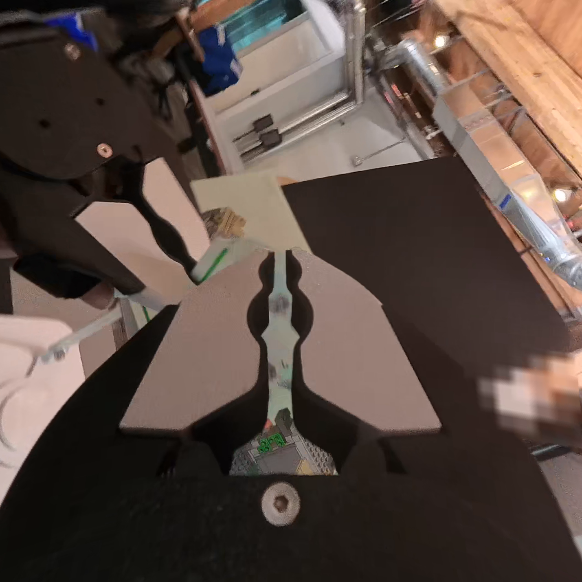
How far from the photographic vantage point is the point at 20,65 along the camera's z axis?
11.1 cm

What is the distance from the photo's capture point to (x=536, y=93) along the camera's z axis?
2614 millimetres

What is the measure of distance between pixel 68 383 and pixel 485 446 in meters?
0.456

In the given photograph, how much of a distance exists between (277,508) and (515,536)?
0.036 meters

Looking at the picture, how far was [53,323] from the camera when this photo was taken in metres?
0.406

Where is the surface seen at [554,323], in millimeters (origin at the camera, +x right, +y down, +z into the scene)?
(303, 36, 394)

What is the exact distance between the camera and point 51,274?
0.140 meters

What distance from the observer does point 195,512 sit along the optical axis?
5.0 cm

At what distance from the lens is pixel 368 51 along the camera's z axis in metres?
4.520

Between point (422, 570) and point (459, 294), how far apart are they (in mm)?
374

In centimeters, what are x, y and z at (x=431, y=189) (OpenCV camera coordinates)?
(18.3, -13.6, 43.1)

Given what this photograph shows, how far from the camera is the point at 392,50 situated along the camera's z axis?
3.617 metres

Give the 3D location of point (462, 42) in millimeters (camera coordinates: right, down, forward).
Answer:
(1934, -2828, 3627)

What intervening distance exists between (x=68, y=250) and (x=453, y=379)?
13.6cm

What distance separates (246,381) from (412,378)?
0.037m

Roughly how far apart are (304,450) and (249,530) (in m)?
0.244

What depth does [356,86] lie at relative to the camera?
15.103 ft

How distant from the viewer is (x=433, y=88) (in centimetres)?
318.0
